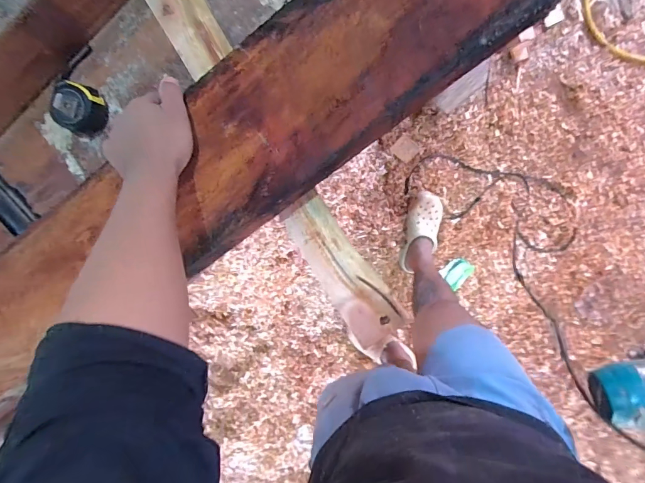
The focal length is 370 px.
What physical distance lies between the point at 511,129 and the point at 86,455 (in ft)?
4.274

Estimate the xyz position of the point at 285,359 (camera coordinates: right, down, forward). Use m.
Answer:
(-0.125, 0.409, 1.273)

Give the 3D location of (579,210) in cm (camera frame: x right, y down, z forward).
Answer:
(83.8, -10.0, 116.1)

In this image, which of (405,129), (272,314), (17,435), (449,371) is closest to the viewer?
(17,435)

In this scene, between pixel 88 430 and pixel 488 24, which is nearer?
pixel 88 430

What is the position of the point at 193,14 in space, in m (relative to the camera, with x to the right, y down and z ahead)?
(-0.171, -0.302, 0.498)

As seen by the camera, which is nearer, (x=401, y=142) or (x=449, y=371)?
(x=449, y=371)

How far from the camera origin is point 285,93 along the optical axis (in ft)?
1.348

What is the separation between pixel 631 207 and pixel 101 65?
1.448 meters

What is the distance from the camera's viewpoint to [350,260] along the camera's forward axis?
0.502 metres

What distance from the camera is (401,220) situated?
118.0 centimetres

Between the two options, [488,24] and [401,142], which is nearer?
[488,24]

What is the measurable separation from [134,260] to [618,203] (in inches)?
54.85

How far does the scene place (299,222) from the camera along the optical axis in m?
0.503

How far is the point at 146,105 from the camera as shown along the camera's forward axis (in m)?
0.424

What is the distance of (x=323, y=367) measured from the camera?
1.280 m

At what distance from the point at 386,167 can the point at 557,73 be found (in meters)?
0.615

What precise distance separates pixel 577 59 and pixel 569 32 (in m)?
0.087

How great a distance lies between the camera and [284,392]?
1.306m

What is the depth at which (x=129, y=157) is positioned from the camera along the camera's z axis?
40.5 cm

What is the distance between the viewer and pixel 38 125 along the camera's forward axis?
585mm

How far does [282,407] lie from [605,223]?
4.132 ft

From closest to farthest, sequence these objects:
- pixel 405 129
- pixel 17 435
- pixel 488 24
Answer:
pixel 17 435, pixel 488 24, pixel 405 129
